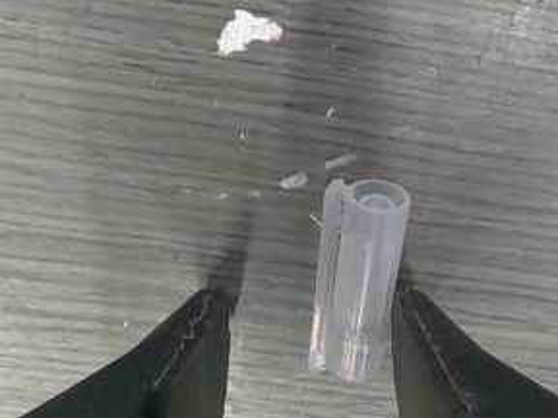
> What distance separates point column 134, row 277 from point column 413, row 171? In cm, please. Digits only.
5.7
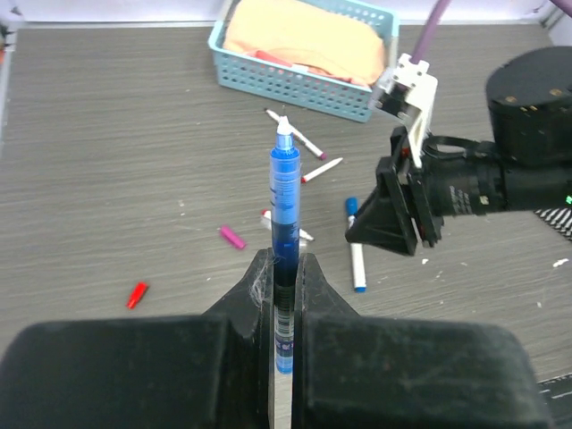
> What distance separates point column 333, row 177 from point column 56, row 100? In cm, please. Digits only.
45.4
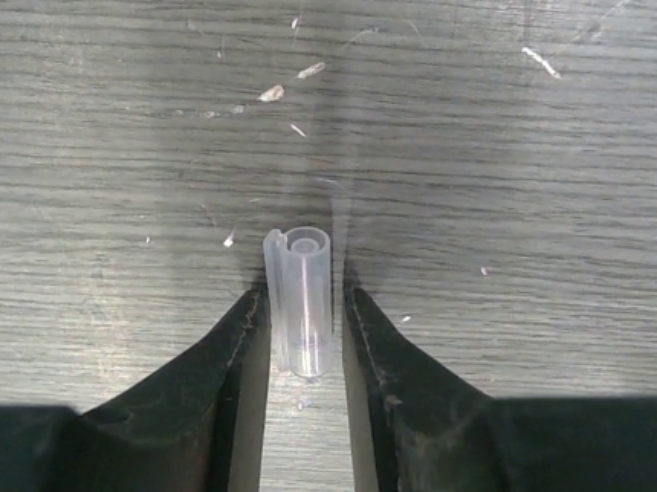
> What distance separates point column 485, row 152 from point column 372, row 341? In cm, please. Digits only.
4.9
